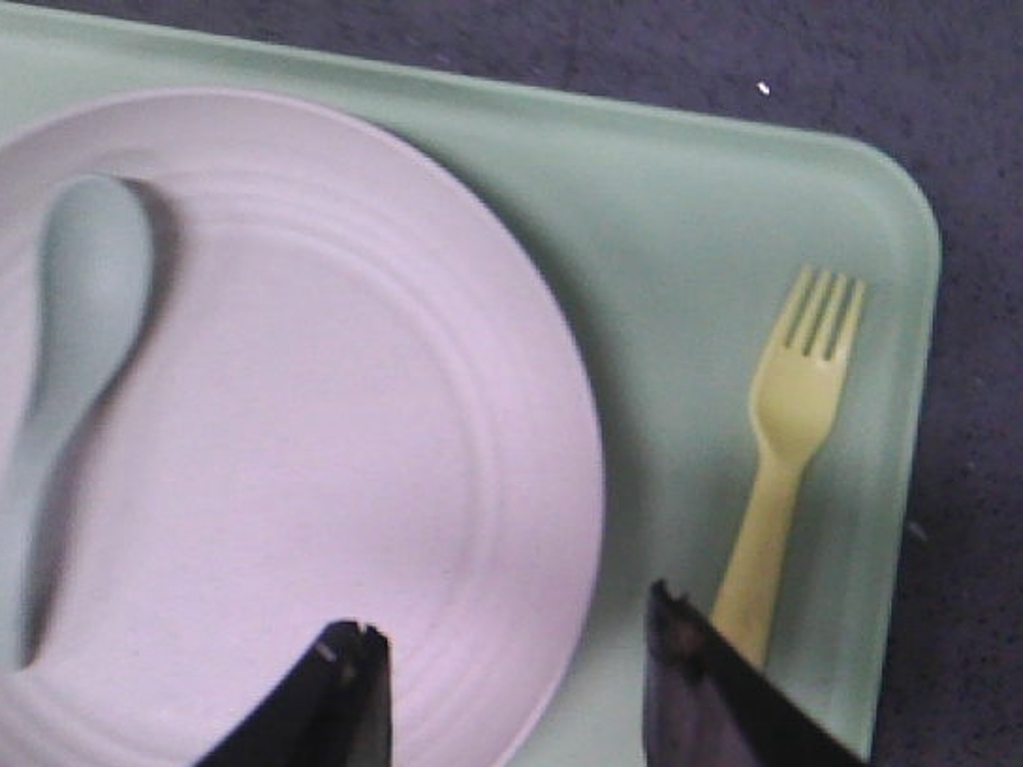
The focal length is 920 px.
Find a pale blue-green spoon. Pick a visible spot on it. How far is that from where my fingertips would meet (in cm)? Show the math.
Where the fingertips would meet: at (518, 683), depth ≈ 11.7 cm
Pale blue-green spoon: at (96, 243), depth ≈ 28.5 cm
Ahead = object depth - fingertip depth = 28.5 - 11.7 = 16.8 cm
Right of the fingertips ≈ -12.4 cm
Down from the fingertips ≈ -8.9 cm
Distance = sqrt(ahead^2 + right^2 + down^2) = sqrt(16.8^2 + (-12.4)^2 + (-8.9)^2) = 22.7 cm
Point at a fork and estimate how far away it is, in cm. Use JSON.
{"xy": [798, 380], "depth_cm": 27.9}
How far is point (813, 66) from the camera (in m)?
0.30
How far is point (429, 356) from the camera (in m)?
0.29
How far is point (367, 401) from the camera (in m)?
0.28
